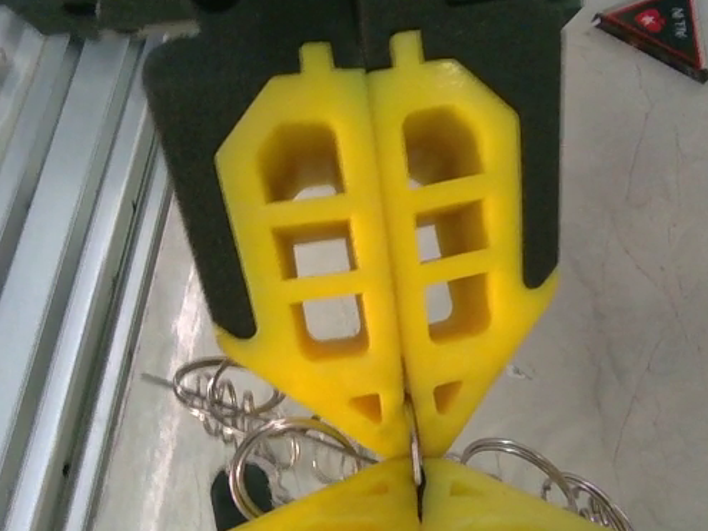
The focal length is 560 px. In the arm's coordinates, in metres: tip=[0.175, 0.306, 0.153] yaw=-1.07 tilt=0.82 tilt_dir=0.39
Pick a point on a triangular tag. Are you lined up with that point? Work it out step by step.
Triangular tag: pixel (657, 25)
Where the gripper would land if lowered vertically: (376, 488)
Gap right in the picture ≈ 0.148 m
Gap up in the picture ≈ 0.236 m
Picture right, in the arm's axes = (cos(yaw), sin(yaw)) = (cos(-1.07), sin(-1.07)) = (0.480, -0.877)
Picture up, in the arm's axes = (-sin(yaw), cos(yaw)) = (0.877, 0.480)
Move = gap right × picture right + gap up × picture up = 0.148 × (0.480, -0.877) + 0.236 × (0.877, 0.480) = (0.278, -0.017) m
Target = tip + move = (0.175, 0.306) + (0.278, -0.017) = (0.453, 0.289) m
Distance to move = √(0.278² + (-0.017)²) = 0.279 m
Lined up (within 0.02 m)? 0.279 ≥ 0.02, so no
